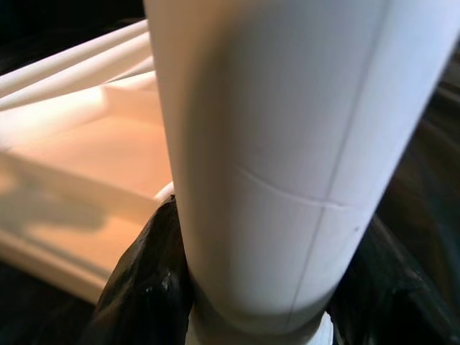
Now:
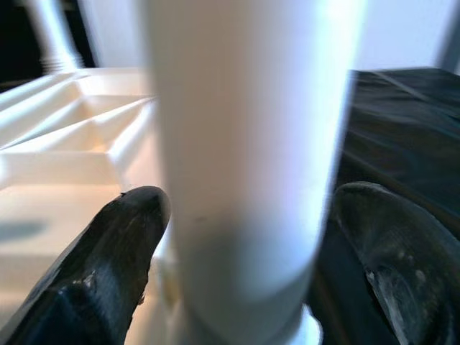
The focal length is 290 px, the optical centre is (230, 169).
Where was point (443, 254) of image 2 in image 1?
on the gripper
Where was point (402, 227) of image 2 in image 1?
on the gripper
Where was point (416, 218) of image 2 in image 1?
on the gripper
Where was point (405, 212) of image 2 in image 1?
on the gripper
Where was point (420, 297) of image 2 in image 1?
on the gripper
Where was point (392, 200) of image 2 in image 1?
on the gripper
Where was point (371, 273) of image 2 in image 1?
on the gripper
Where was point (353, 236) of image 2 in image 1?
on the gripper
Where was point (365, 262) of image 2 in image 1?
on the gripper
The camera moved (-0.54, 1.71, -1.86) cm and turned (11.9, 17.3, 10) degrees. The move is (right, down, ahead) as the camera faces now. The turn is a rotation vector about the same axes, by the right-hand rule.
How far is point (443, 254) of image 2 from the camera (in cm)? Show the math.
In image 1: it moves with the camera, so can't triangulate
Estimated depth ≈ 5.9 cm
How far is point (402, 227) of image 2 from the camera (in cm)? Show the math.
In image 1: it moves with the camera, so can't triangulate
Estimated depth ≈ 6.9 cm
